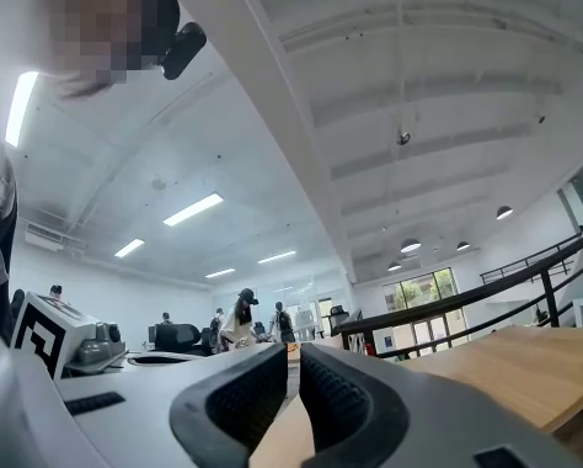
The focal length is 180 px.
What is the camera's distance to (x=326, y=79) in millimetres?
2079

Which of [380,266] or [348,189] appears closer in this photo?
[348,189]

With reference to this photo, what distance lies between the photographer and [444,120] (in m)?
2.693

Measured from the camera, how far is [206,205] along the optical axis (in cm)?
269.9

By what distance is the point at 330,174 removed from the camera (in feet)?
12.581

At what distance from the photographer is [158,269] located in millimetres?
5483

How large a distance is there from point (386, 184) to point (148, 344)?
313.19 inches

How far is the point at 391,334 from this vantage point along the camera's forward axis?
23.426 feet

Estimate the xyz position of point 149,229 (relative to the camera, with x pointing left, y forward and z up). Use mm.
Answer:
(3757, 4260, 178)

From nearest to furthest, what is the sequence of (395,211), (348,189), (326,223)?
(326,223) → (348,189) → (395,211)

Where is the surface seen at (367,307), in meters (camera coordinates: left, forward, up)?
(-3.012, 6.693, -2.874)

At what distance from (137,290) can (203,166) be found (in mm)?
4663

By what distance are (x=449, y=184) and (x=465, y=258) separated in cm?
392.4

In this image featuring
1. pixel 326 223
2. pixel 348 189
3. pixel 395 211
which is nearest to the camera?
pixel 326 223

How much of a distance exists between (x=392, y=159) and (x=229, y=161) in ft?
10.720

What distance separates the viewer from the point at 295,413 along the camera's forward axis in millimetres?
521

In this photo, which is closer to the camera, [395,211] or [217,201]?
[217,201]

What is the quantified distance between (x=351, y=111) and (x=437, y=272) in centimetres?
729.0

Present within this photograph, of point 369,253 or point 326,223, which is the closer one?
point 326,223

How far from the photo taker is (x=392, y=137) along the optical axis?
310.4cm

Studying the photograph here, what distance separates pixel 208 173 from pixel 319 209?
2.327 meters

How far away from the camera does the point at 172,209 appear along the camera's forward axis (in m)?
3.874

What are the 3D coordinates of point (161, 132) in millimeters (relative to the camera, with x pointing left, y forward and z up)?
(1883, 2256, 1517)
